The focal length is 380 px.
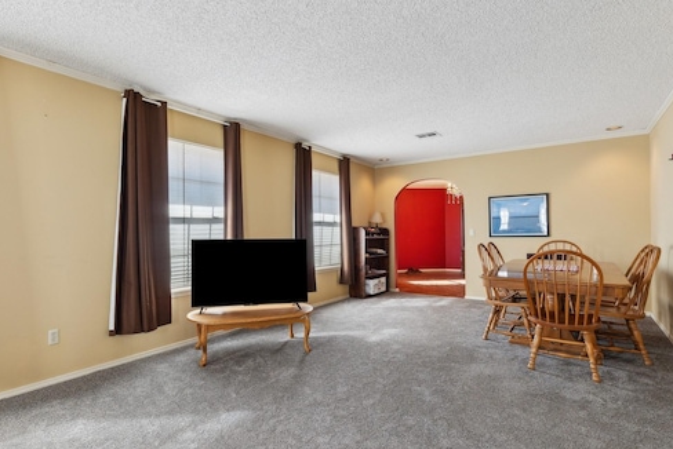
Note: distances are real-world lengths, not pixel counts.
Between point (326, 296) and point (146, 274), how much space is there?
3272 millimetres

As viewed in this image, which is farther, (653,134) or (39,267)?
(653,134)

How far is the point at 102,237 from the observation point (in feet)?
10.5

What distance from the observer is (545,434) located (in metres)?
2.23

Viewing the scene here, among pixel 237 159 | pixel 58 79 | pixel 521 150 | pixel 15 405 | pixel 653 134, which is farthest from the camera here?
pixel 521 150

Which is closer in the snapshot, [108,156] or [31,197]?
[31,197]

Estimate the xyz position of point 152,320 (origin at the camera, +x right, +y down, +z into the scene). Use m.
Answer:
(-1.72, 0.90, 3.41)

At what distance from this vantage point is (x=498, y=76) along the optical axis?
3.51 m

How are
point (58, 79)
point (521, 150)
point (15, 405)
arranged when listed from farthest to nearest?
point (521, 150) > point (58, 79) > point (15, 405)

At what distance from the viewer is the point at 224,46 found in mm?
2769

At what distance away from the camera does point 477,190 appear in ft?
22.1

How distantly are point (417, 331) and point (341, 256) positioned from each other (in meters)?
2.26

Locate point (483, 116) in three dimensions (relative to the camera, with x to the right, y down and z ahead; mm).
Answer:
(1676, -1244, 4689)

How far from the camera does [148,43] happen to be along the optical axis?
2684 millimetres

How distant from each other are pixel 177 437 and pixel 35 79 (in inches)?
111

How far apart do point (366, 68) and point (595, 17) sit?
4.95 ft

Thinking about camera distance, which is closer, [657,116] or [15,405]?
[15,405]

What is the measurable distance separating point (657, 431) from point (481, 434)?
983 millimetres

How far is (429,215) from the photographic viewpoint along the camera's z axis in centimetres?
1099

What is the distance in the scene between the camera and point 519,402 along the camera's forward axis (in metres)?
2.62

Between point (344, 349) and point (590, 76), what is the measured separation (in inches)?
130

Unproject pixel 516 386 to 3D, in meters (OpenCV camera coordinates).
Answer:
(1.30, 1.19, 2.89)

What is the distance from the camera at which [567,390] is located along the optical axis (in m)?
2.82
